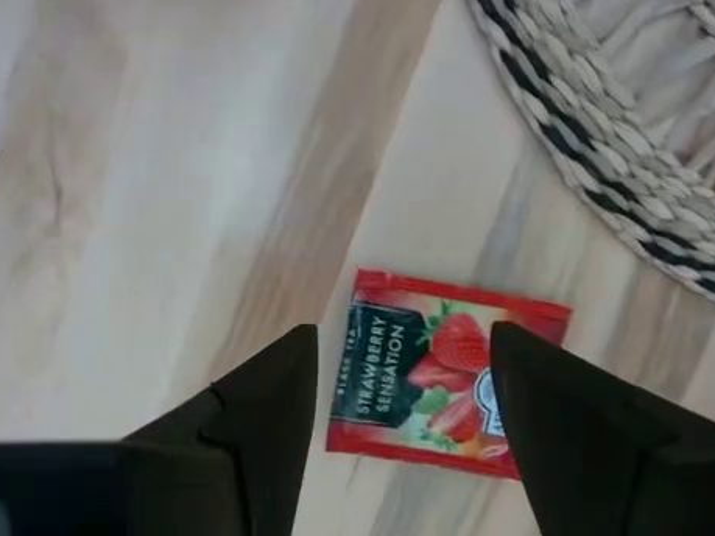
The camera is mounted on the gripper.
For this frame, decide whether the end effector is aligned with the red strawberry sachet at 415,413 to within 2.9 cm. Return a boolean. False
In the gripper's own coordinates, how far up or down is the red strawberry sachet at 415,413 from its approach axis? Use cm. Go 5.4 cm down.
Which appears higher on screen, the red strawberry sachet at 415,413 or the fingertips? In the photo, the fingertips appear higher than the red strawberry sachet at 415,413.
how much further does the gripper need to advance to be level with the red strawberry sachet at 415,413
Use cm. Around 5.1 cm forward.
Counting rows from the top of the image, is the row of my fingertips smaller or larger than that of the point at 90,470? The row number is smaller for the fingertips.
